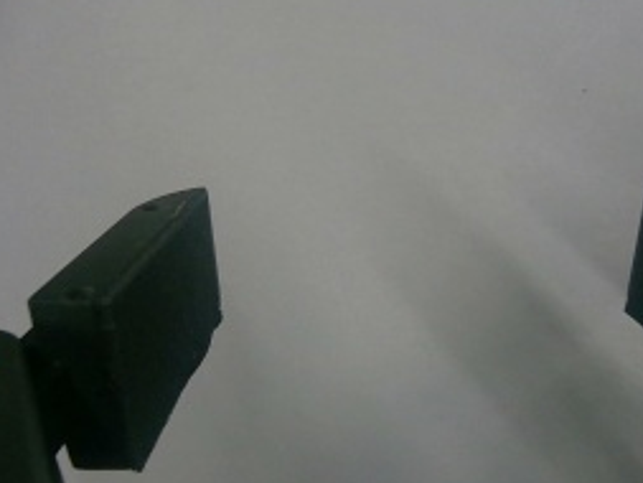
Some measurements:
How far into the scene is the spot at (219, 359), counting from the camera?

It's about 160 millimetres away.

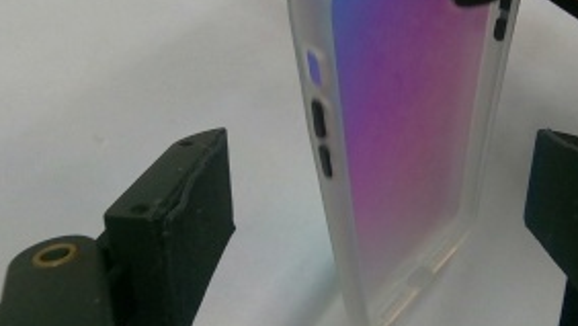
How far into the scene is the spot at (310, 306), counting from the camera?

It's about 204 millimetres away.

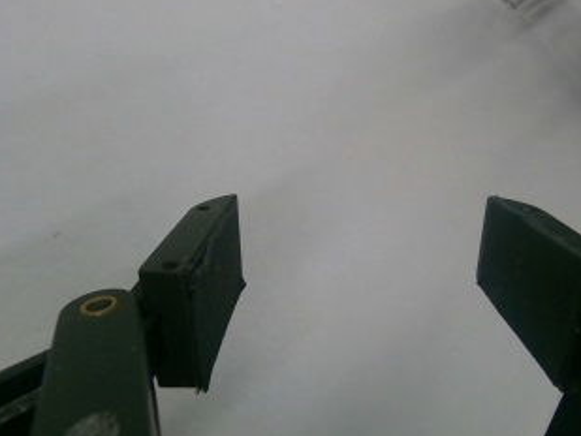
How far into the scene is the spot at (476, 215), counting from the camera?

It's about 212 millimetres away.

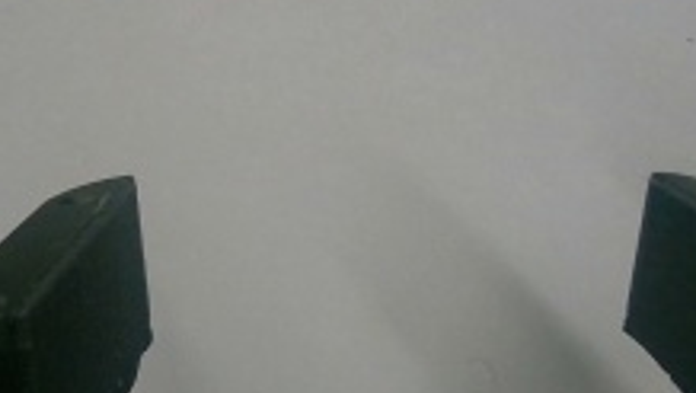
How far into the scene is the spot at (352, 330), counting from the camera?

It's about 149 millimetres away.

